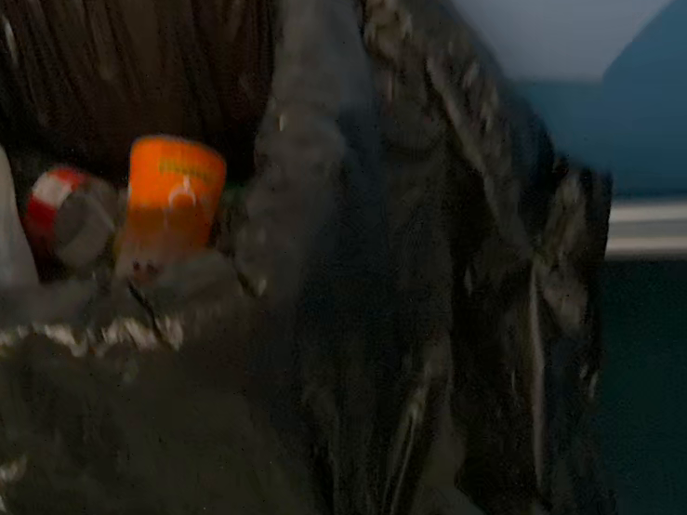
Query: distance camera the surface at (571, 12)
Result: 488 mm
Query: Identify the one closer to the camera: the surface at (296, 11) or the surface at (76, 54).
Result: the surface at (296, 11)
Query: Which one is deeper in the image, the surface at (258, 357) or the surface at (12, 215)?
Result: the surface at (12, 215)
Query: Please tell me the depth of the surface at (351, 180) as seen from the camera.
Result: 250 mm
